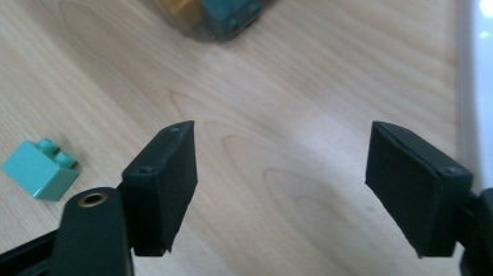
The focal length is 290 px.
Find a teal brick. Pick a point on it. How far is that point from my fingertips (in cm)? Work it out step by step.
Where the fingertips would meet: at (281, 139), depth ≈ 11.2 cm
Teal brick: at (38, 165), depth ≈ 15.0 cm
Ahead = object depth - fingertip depth = 15.0 - 11.2 = 3.8 cm
Right of the fingertips ≈ -12.6 cm
Down from the fingertips ≈ 1.6 cm
Distance = sqrt(ahead^2 + right^2 + down^2) = sqrt(3.8^2 + (-12.6)^2 + 1.6^2) = 13.3 cm
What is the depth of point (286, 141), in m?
0.155
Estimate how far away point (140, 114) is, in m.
0.172
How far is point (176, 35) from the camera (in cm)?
19.0
